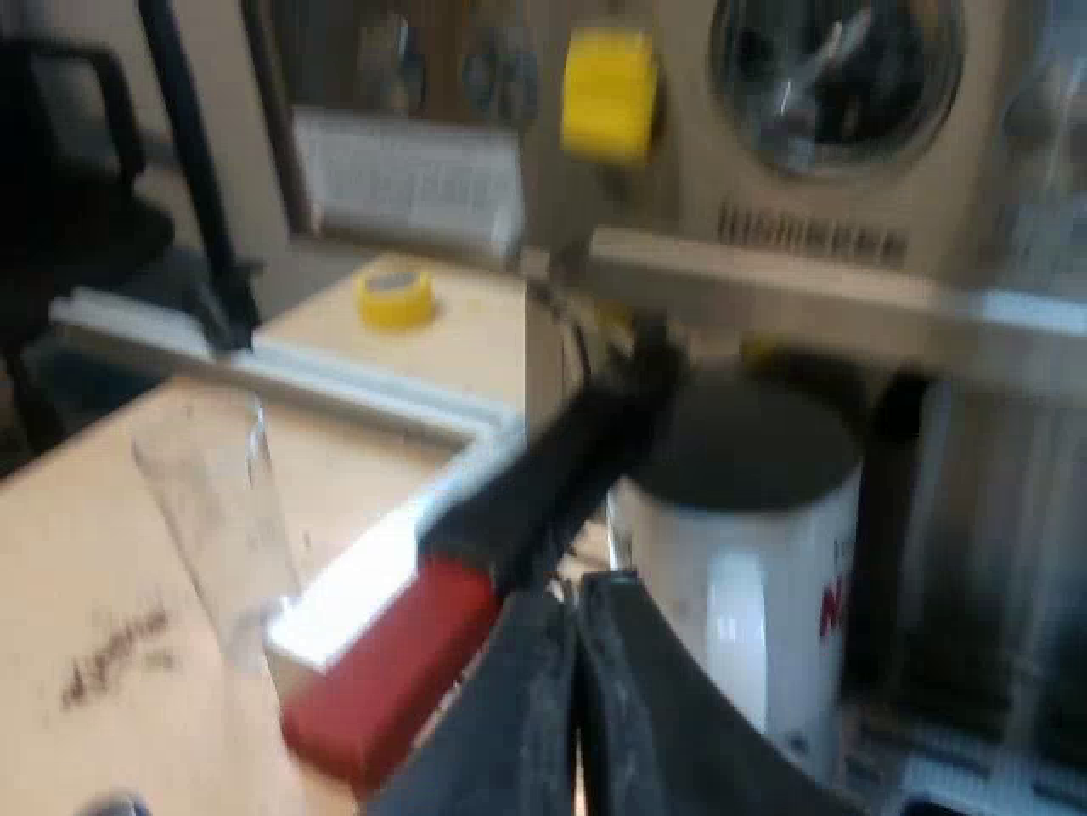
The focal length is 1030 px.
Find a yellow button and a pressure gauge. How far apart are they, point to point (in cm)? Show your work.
Yellow button: pixel (608, 84), depth: about 21.7 cm
Pressure gauge: pixel (833, 85), depth: about 19.8 cm
Difference across the image: about 4.2 cm
Depth difference = 21.7 - 19.8 = 1.9 cm
Straight-line distance = sqrt(difference across the image^2 + depth difference^2) = sqrt(4.2^2 + 1.9^2) = 4.6 cm
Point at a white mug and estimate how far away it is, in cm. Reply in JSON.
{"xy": [737, 517], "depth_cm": 30.3}
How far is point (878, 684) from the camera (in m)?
0.376
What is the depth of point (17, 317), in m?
1.364
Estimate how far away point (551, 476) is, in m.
0.246
